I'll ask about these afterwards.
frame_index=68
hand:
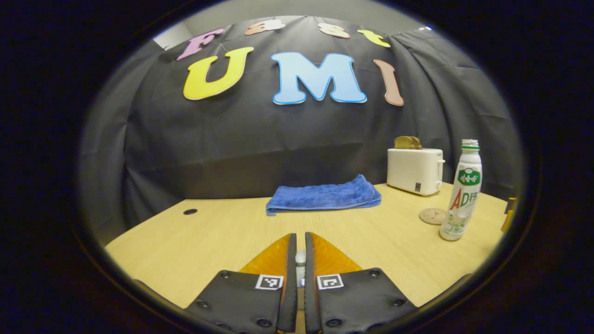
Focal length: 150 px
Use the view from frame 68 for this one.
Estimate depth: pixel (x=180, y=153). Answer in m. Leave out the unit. 0.50
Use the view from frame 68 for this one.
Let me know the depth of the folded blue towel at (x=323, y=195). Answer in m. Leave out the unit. 0.47
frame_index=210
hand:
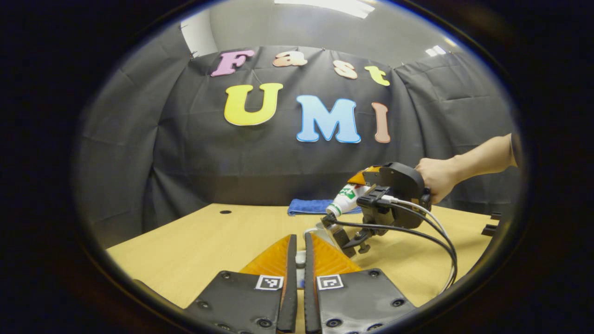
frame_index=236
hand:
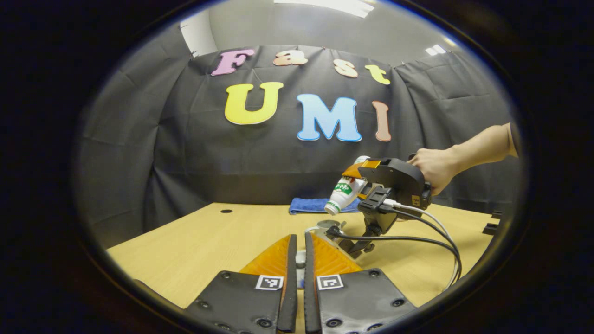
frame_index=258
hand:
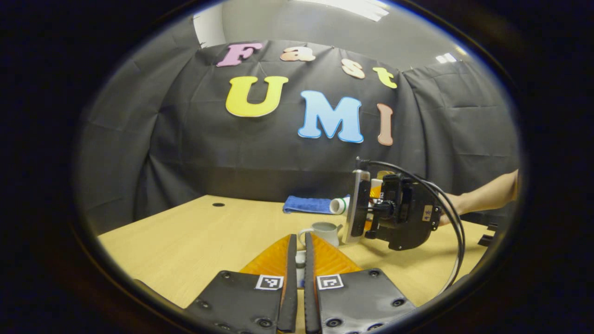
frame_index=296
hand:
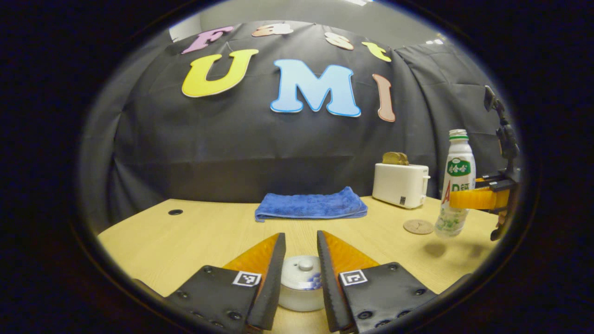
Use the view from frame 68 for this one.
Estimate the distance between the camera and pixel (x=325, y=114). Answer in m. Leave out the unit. 0.53
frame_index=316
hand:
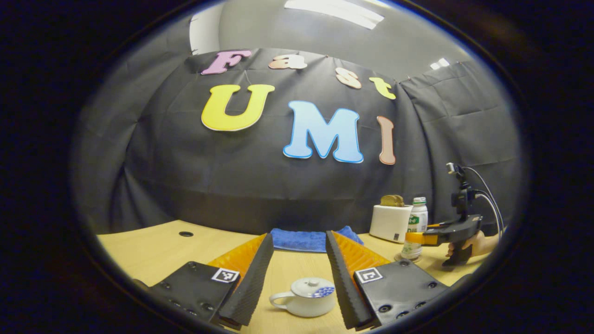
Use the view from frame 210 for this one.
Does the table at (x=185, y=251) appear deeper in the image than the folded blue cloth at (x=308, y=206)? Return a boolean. False
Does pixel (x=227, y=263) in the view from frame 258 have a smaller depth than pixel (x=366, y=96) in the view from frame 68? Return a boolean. True
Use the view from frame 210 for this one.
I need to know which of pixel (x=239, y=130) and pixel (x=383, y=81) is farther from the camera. pixel (x=383, y=81)
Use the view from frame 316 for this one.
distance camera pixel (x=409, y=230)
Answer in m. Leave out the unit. 0.31
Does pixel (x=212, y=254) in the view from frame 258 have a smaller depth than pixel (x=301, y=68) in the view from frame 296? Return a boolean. True
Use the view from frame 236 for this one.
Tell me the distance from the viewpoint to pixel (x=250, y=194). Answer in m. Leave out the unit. 0.81
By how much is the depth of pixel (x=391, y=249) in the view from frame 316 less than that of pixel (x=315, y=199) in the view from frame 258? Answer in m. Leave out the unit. 0.39
